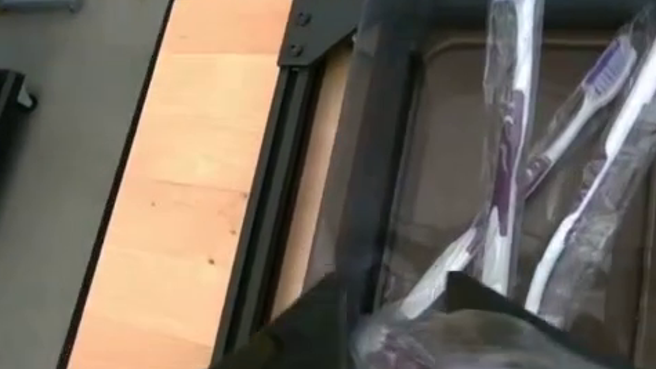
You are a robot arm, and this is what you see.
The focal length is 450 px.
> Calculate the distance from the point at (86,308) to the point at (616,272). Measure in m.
0.311 m
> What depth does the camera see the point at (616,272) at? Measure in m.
0.192 m
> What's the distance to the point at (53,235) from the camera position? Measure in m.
1.431 m
